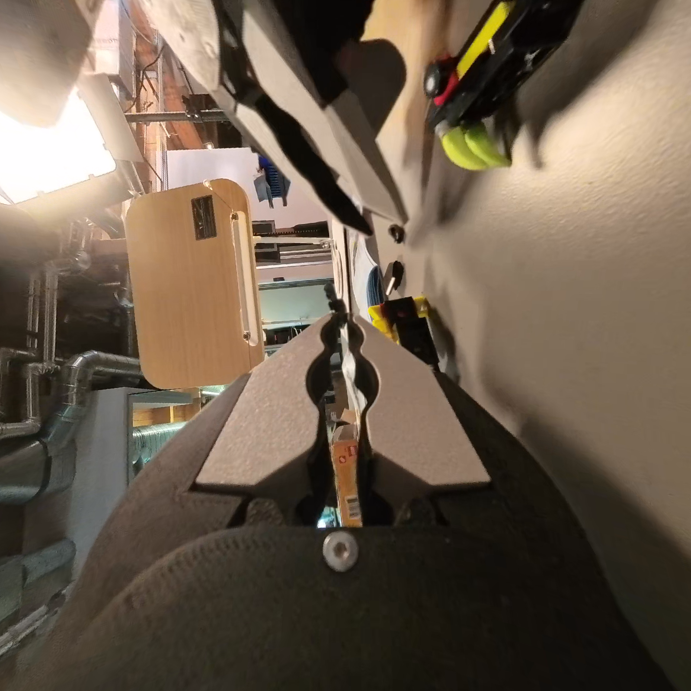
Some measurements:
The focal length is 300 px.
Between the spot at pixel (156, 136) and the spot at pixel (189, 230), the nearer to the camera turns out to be the spot at pixel (189, 230).
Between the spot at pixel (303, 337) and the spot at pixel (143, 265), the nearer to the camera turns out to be the spot at pixel (303, 337).
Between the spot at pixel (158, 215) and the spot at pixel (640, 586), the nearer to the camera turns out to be the spot at pixel (640, 586).
